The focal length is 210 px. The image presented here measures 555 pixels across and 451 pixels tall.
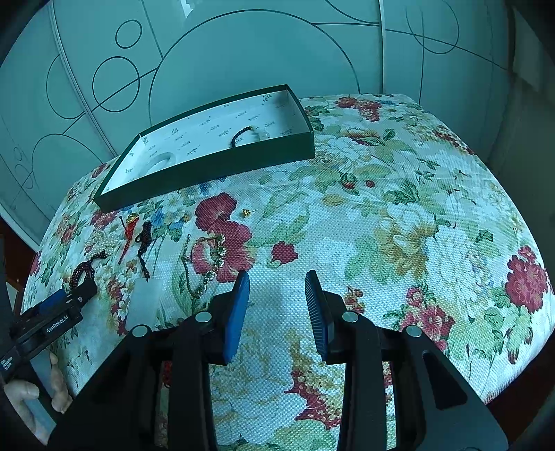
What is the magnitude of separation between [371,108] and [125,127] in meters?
0.565

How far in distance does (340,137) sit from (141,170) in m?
0.326

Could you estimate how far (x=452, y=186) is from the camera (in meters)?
0.180

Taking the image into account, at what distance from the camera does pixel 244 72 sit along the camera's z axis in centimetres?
35.6

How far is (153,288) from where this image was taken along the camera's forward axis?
0.537ft

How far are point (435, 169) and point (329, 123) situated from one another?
0.548 ft

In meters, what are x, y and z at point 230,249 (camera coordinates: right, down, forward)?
(-0.041, 0.022, 0.181)

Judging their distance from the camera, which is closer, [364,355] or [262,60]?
[364,355]

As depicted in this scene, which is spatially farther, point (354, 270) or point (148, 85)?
point (148, 85)

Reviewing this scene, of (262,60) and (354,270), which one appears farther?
(262,60)

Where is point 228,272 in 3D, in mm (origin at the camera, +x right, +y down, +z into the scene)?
(-40, 39, 168)

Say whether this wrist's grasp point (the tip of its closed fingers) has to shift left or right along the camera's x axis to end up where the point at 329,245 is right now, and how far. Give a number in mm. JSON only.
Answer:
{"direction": "right", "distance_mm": 40}

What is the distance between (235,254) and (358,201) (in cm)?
12.0

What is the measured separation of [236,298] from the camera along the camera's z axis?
92mm

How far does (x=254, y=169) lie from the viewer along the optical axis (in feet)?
0.797

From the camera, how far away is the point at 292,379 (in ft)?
0.360

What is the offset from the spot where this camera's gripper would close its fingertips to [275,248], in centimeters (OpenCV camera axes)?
(-0.3, -1.7, 4.5)

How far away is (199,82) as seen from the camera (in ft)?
1.178

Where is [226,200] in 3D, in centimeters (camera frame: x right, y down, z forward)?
(-5.4, -2.5, 22.1)

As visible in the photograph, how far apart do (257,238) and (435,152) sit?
25.5 centimetres

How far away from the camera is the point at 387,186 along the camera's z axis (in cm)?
19.3

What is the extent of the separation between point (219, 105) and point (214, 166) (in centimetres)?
21.1

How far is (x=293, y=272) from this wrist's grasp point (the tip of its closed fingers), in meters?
0.031

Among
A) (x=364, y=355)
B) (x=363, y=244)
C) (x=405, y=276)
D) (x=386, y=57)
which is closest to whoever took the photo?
(x=364, y=355)

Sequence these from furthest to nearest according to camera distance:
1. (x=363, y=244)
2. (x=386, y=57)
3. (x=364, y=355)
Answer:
1. (x=386, y=57)
2. (x=363, y=244)
3. (x=364, y=355)

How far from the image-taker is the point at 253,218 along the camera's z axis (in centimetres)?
19.8

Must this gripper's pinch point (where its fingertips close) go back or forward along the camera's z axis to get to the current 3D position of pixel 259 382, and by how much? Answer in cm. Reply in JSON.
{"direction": "back", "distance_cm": 1.8}
